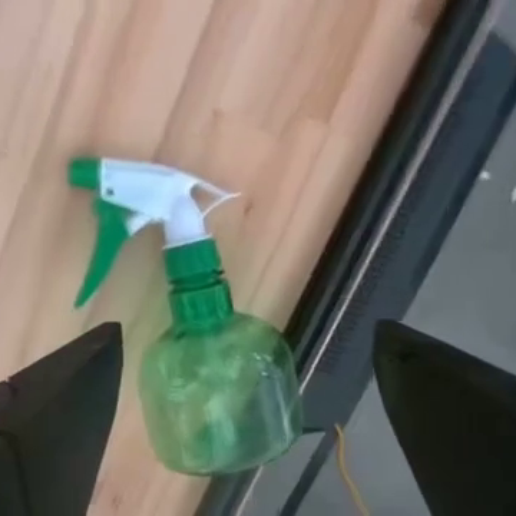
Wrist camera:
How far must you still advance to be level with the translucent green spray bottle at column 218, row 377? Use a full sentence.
Along where the gripper points, the separation between its tips and the translucent green spray bottle at column 218, row 377 is 9.9 centimeters.

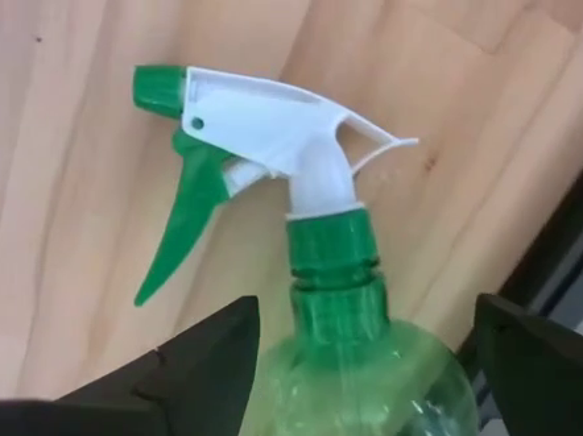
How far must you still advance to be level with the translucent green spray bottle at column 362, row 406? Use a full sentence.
Along where the gripper points, the separation between its tips and the translucent green spray bottle at column 362, row 406 is 1.1 centimeters.

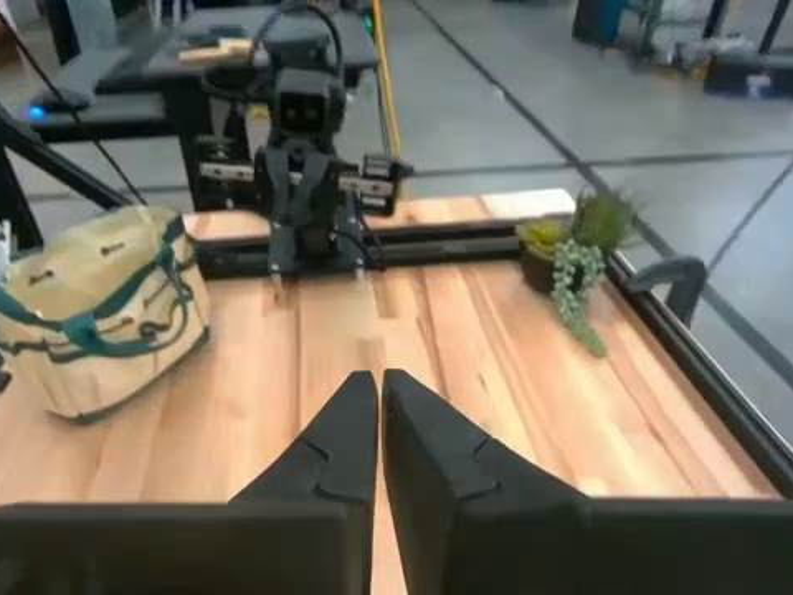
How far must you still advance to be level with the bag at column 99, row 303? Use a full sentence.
Along where the gripper points, the separation between its tips and the bag at column 99, row 303 is 32.1 centimeters.

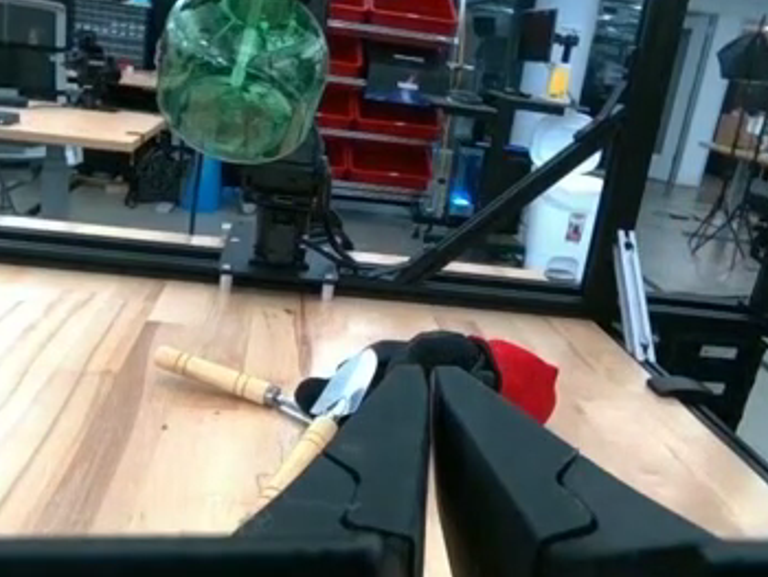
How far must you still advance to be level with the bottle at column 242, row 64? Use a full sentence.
Along where the gripper points, the separation between its tips and the bottle at column 242, row 64 is 25.8 centimeters.

